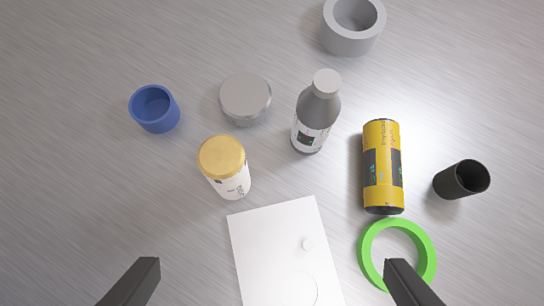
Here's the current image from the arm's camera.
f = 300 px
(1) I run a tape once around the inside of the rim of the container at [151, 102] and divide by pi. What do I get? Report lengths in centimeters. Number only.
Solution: 5.7
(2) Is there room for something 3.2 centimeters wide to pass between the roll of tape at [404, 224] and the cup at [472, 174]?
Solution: yes
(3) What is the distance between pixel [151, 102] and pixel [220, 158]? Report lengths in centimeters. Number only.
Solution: 23.6
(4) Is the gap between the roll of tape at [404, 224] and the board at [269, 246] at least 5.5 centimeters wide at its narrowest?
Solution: no
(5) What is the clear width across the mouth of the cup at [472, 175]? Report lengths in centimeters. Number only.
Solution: 4.5
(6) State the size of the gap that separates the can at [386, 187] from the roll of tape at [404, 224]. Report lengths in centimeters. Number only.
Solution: 0.4
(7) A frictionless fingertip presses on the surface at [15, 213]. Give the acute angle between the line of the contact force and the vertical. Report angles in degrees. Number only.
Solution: 0
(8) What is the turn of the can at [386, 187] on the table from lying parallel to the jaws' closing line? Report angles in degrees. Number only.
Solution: 85
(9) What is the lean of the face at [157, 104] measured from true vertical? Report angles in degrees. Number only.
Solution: 90
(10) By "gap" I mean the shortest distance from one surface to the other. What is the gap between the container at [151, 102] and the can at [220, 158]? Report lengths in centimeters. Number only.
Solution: 10.8
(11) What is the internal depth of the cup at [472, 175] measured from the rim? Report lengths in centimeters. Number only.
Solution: 5.2
